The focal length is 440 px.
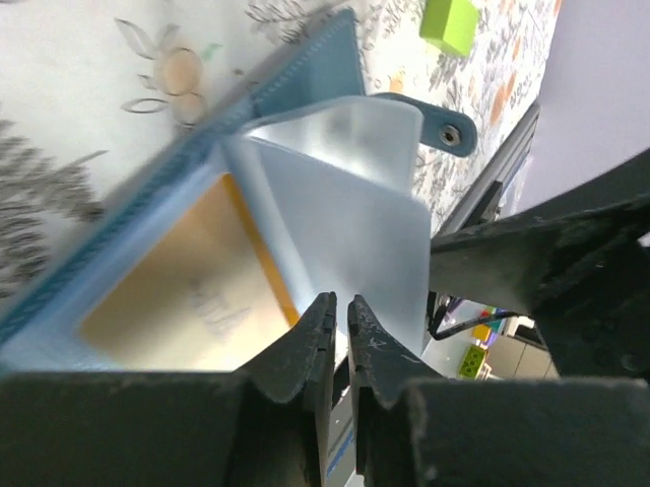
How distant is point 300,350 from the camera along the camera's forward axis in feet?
0.30

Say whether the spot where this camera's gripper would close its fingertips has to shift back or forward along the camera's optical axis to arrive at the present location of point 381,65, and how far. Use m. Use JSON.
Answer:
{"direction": "forward", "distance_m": 0.048}

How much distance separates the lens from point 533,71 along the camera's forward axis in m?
0.51

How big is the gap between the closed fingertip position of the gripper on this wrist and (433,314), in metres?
0.29

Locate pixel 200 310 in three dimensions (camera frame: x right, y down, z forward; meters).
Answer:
(-0.035, 0.019, 0.126)

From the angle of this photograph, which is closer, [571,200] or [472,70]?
[571,200]

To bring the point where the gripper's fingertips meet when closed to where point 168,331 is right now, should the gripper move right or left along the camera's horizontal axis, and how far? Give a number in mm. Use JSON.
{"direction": "left", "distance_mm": 47}

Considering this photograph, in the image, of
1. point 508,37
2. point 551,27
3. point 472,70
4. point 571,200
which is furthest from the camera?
point 551,27

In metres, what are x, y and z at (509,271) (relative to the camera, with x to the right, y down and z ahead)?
(0.065, 0.010, 0.150)

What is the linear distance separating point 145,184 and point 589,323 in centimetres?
15.6

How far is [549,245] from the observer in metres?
0.14

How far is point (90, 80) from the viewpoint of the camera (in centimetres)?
9.5

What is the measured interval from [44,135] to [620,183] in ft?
0.53

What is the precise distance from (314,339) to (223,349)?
0.05 m

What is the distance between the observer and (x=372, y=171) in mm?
139

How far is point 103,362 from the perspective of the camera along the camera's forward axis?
0.339 ft

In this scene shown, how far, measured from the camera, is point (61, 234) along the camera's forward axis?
10.0 centimetres

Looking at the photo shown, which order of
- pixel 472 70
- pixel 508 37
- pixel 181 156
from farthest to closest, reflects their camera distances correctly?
pixel 508 37 > pixel 472 70 > pixel 181 156

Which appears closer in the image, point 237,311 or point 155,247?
point 155,247

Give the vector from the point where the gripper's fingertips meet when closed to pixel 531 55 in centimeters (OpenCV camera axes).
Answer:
(22.6, -23.1, 32.6)

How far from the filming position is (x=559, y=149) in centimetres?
65.9

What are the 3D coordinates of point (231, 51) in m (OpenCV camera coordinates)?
(-0.026, -0.054, 0.123)

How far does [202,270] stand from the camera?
121mm

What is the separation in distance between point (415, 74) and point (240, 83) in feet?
0.44

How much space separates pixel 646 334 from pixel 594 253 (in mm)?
31

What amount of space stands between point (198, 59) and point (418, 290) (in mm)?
90

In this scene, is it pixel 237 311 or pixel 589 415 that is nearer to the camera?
pixel 589 415
